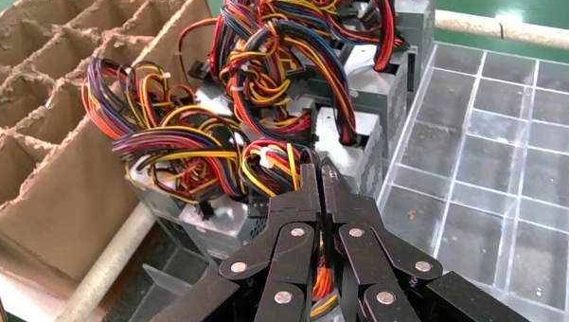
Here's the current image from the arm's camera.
The camera is separated from the surface at 430,36 by 24.9 inches.
The distance from the camera to the surface at 476,107 exceeds that to the surface at 332,61 by 10.1 inches.
The surface at 422,106 is at a depth of 24.7 inches.
Between the surface at 494,52 and the surface at 81,222, the distance is 24.8 inches.
The camera depth at the surface at 81,222 is 17.1 inches.
The z-distance from the camera to the surface at 494,52 is 25.5 inches.
In the real scene, the surface at 422,106 and the surface at 332,61 are separated by 12.6 inches, point to point.
